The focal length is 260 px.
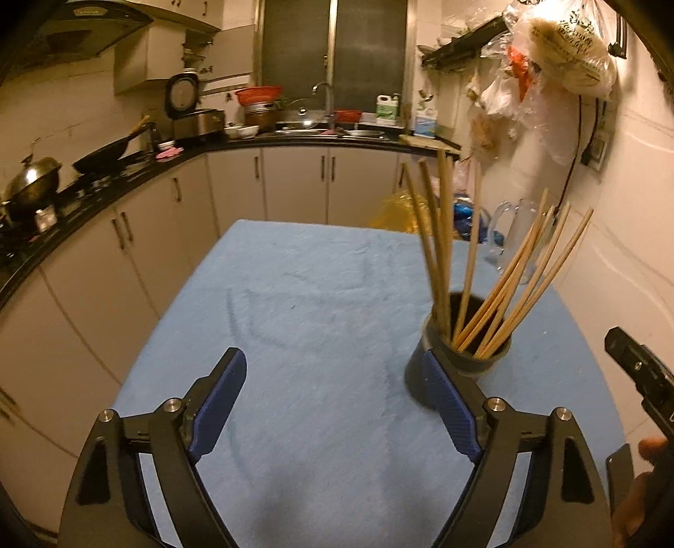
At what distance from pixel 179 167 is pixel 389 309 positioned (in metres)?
1.233

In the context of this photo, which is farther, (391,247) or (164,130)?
(164,130)

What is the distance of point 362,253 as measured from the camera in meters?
0.458

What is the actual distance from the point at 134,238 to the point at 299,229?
0.787 metres

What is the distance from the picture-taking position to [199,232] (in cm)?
133.1

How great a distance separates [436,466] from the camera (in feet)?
0.607

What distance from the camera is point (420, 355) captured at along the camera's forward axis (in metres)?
0.230

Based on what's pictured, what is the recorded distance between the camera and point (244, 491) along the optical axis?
0.159 m

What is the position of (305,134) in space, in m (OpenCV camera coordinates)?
(-0.178, -0.869, 1.361)

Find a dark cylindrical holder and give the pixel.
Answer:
(459, 367)

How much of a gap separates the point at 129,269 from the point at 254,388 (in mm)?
925

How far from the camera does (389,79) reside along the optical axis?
142.6 centimetres

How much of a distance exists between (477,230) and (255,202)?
4.704 ft

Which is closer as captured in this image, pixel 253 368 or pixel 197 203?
pixel 253 368

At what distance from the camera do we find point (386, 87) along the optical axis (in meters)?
1.468

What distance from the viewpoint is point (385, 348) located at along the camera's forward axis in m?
0.298

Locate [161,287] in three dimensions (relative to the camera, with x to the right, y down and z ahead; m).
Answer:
(-0.817, 0.031, 1.029)

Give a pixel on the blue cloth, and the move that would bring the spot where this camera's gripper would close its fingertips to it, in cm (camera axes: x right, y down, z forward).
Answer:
(295, 303), offset (-5.4, -0.5, 21.9)

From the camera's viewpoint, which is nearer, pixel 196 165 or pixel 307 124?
pixel 196 165
